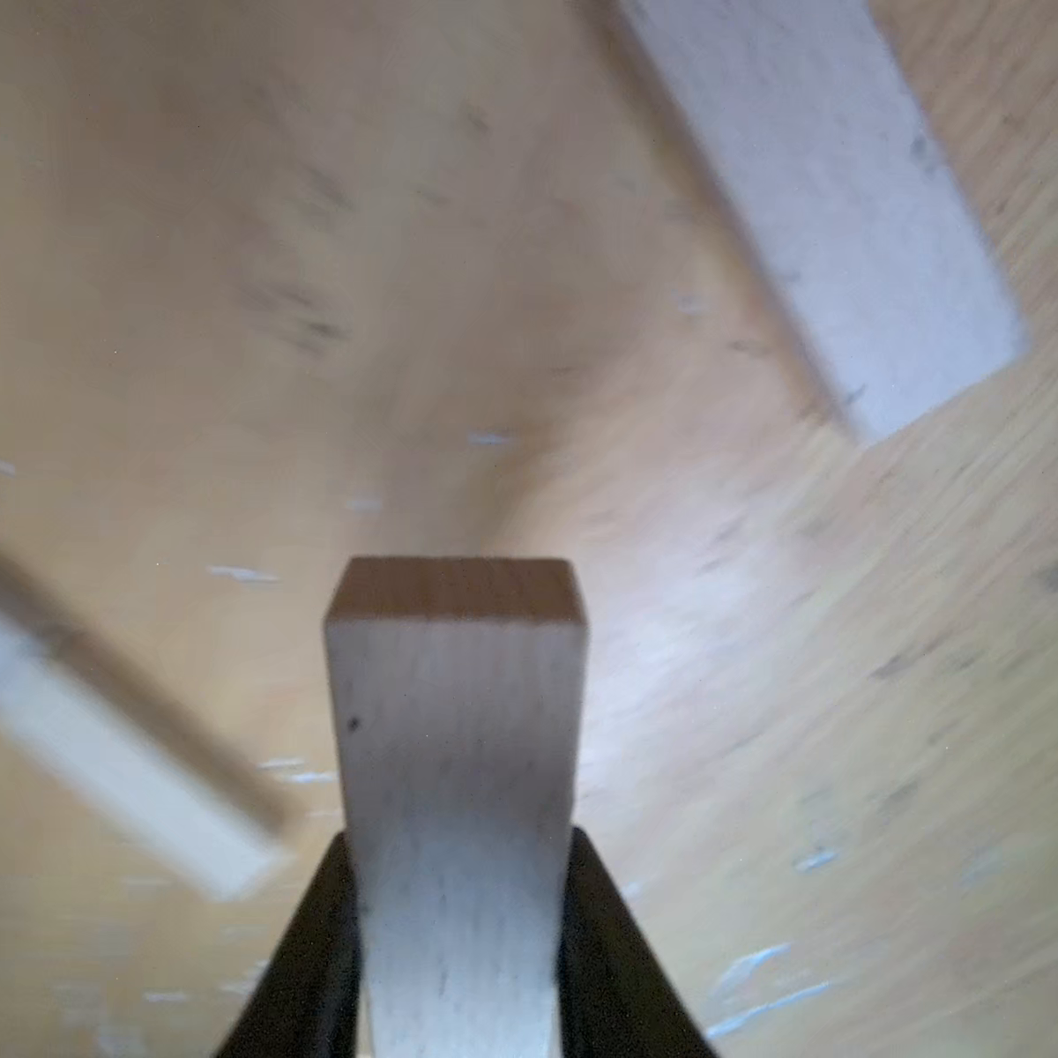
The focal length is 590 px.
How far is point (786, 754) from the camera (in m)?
0.153
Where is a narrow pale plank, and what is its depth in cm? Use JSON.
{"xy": [452, 637], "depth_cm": 6.9}
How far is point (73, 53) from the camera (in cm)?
12.8
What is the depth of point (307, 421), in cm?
14.5
